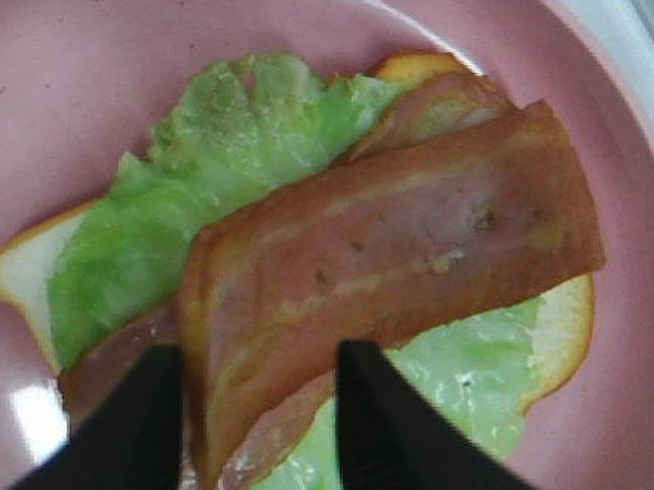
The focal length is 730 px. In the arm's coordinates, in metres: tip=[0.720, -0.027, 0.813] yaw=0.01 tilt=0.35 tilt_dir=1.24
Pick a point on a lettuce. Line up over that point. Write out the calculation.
Lettuce: pixel (217, 164)
Where the gripper would land: (240, 363)
Error right in the picture ≈ -0.003 m
Error up in the picture ≈ 0.039 m
Picture right, in the arm's axes = (cos(yaw), sin(yaw)) = (cos(0.01), sin(0.01)) = (1.000, 0.010)
Picture up, in the arm's axes = (-sin(yaw), cos(yaw)) = (-0.010, 1.000)
Move = error right × picture right + error up × picture up = -0.003 × (1.000, 0.010) + 0.039 × (-0.010, 1.000) = (-0.003, 0.039) m
New position = tip + move = (0.720, -0.027) + (-0.003, 0.039) = (0.717, 0.012) m
Length of the move = √((-0.003)² + 0.039²) = 0.039 m
Lined up before the move (within 0.02 m)? 0.039 ≥ 0.02, so no
